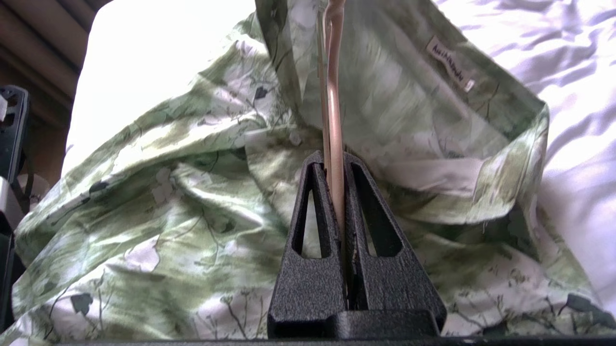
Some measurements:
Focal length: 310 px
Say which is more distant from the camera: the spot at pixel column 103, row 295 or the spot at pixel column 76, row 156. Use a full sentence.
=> Between the spot at pixel column 103, row 295 and the spot at pixel column 76, row 156, the greater distance from the camera belongs to the spot at pixel column 76, row 156.
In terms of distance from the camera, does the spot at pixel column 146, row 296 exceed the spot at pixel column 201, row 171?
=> Nope.
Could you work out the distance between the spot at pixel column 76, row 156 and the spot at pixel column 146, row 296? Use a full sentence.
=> Taking depth into account, the spot at pixel column 76, row 156 and the spot at pixel column 146, row 296 are 10.3 in apart.
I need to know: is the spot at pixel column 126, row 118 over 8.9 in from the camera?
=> Yep.
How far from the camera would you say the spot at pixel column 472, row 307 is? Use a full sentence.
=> Looking through the camera, the spot at pixel column 472, row 307 is about 8.5 in away.
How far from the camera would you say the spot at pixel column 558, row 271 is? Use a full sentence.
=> Seen from the camera, the spot at pixel column 558, row 271 lies at a depth of 8.8 in.
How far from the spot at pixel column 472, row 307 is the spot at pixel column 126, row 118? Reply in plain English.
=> Straight-line distance, the spot at pixel column 126, row 118 to the spot at pixel column 472, row 307: 17.6 in.
